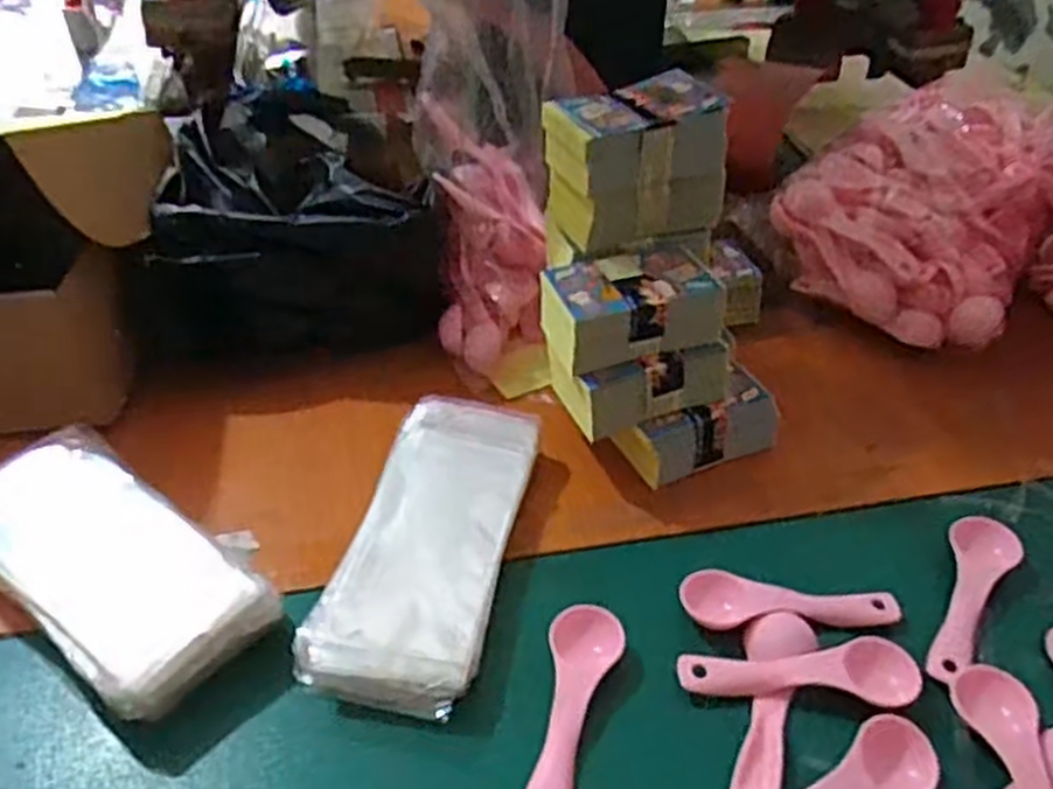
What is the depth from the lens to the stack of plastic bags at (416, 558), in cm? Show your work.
Opposite edges: (455, 398), (371, 708)
Physical span across the view ≈ 17.7 cm
Span in the image = √((455 - 371)² + (708 - 398)²) = 321 px
Focal length ≈ 890 px
Depth = focal length · physical span / span in the image = 890 · 17.7 / 321 = 49.1 cm
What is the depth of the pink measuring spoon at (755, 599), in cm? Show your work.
Opposite edges: (680, 599), (897, 600)
Physical span across the view ≈ 11.5 cm
Span in the image = √((897 - 680)² + (600 - 599)²) = 217 px
Depth = focal length · physical span / span in the image = 890 · 11.5 / 217 = 47.2 cm
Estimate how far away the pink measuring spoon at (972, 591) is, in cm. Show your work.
Opposite edges: (977, 516), (948, 684)
Physical span across the view ≈ 9.0 cm
Span in the image = √((977 - 948)² + (684 - 516)²) = 170 px
Depth = focal length · physical span / span in the image = 890 · 9.0 / 170 = 47.1 cm
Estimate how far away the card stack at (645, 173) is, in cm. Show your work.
Opposite edges: (630, 85), (629, 246)
Physical span across the view ≈ 10.1 cm
Span in the image = √((630 - 629)² + (246 - 85)²) = 161 px
Depth = focal length · physical span / span in the image = 890 · 10.1 / 161 = 55.8 cm
